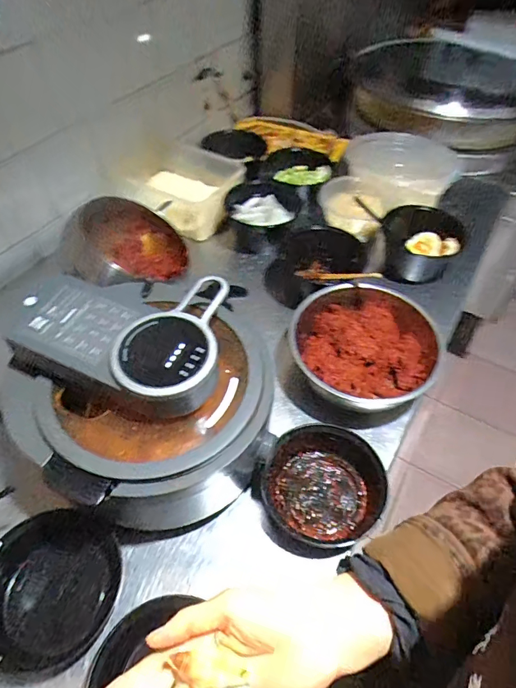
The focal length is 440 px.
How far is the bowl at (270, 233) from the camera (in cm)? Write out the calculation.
Endpoints: (225, 207), (301, 207)
True size: about 16.9 cm
Size in the image = 301 - 225 = 76 px
Distance = focal length * true size / size in the image = 440 * 16.9 / 76 = 97.8 cm
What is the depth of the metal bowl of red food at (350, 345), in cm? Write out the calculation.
Endpoints: (276, 355), (441, 355)
True size: about 28.0 cm
Size in the image = 441 - 276 = 165 px
Distance = focal length * true size / size in the image = 440 * 28.0 / 165 = 74.7 cm
